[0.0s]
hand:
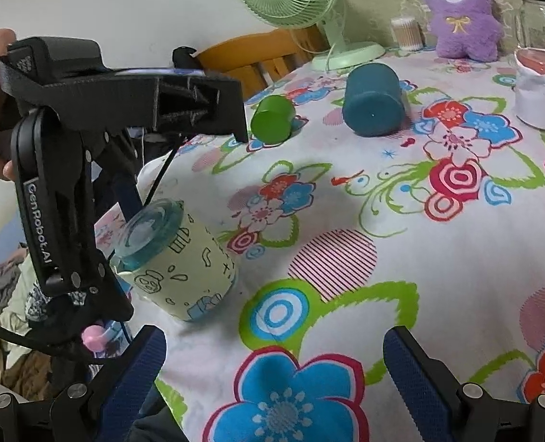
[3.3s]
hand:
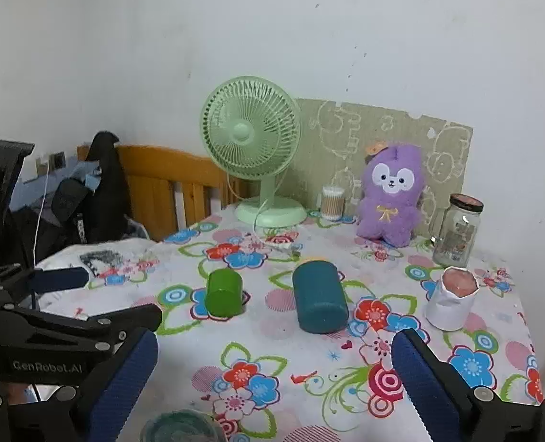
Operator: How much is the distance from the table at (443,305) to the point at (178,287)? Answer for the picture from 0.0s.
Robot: 158 mm
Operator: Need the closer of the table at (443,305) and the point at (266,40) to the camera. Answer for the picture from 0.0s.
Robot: the table at (443,305)
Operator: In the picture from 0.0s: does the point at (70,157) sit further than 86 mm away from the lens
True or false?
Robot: true
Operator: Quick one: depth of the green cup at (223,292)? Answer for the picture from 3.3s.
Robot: 360 mm
